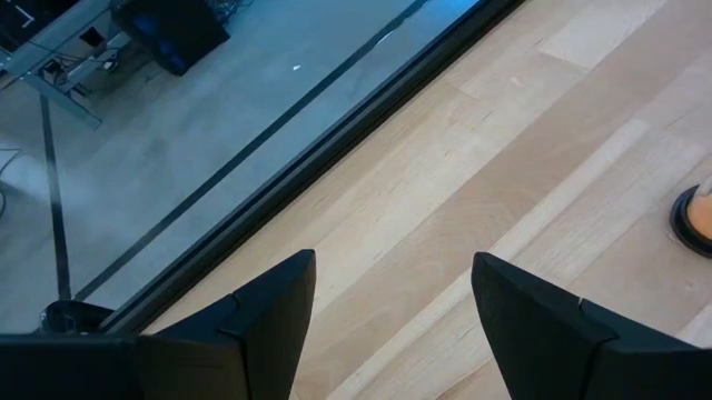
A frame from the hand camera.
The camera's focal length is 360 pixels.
<question>To grab the small sand timer at (691,216), do I steer left or right?</question>
<answer>Should be right.</answer>
<question>From the fingertips, how far forward (along the gripper axis) is the small sand timer at (691,216), in m?</question>
<answer>Around 0.084m to go.</answer>
